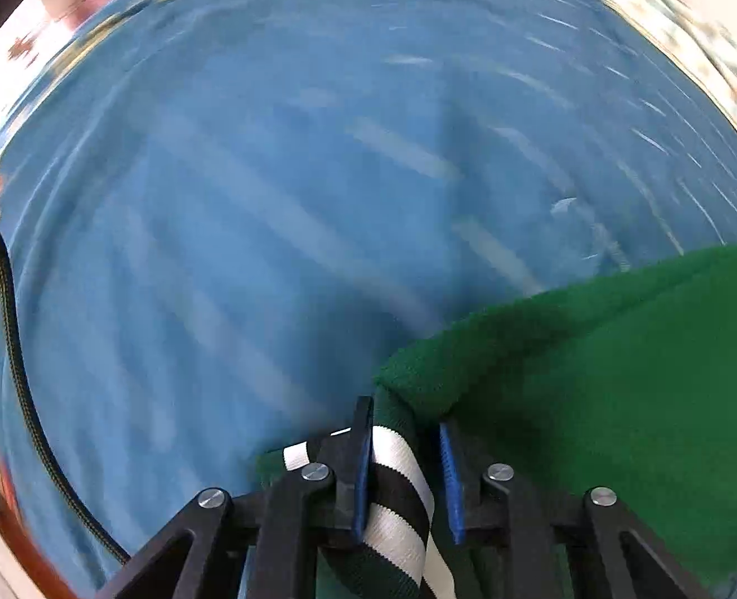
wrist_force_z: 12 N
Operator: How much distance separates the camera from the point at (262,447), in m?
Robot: 0.118
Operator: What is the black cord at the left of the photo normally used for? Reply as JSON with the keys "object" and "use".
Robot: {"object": "black cord", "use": "carrying power or signals"}
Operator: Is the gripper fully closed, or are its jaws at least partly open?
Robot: At least partly open
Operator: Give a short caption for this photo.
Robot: Gripper at a green fabric with striped trim
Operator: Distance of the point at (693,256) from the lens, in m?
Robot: 0.127
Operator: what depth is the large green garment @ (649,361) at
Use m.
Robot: 0.115
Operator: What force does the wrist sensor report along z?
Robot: 12 N
